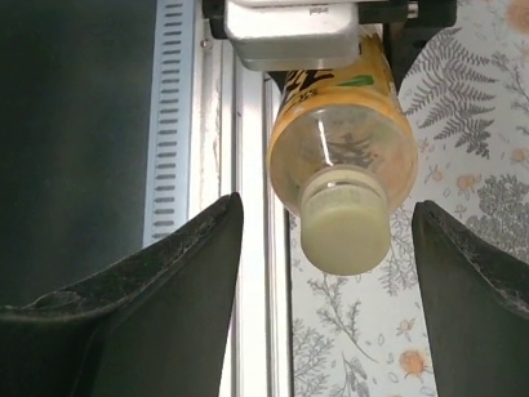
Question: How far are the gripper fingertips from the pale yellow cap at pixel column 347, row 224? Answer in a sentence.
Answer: That's about 0.014m.

